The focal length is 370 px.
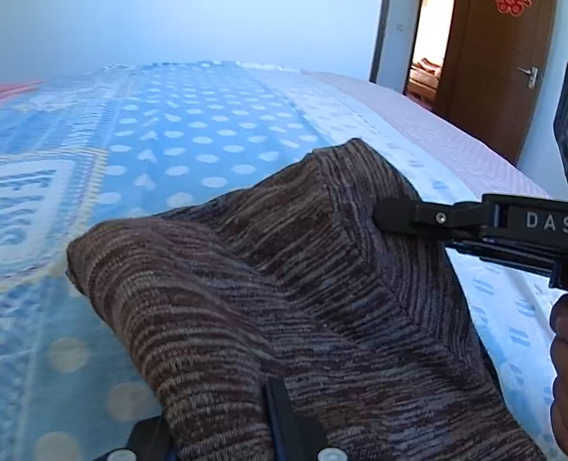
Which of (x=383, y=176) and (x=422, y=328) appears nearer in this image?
(x=422, y=328)

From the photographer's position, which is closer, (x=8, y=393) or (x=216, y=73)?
(x=8, y=393)

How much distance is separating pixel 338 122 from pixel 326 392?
689 millimetres

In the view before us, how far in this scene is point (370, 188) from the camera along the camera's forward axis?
0.206 metres

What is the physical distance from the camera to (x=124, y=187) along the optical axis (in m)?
0.412

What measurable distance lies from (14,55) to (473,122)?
3170mm

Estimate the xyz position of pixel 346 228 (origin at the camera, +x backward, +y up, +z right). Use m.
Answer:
(-0.195, 0.002, 0.033)

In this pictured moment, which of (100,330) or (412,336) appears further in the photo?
(100,330)

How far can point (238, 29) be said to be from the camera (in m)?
2.021

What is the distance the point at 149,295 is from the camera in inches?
4.77

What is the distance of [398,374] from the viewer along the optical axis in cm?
16.3

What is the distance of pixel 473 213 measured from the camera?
141 mm

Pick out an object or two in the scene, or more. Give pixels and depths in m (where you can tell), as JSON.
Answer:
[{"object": "brown striped knit garment", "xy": [284, 307], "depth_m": 0.168}, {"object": "open brown door", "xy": [507, 42]}]

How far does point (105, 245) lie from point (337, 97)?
0.962 metres

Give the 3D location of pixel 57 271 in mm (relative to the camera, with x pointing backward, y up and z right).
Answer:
(-273, -30, -194)

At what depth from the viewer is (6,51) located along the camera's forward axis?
5.151 feet

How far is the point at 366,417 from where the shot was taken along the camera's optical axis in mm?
138

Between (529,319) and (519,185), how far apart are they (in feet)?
1.702
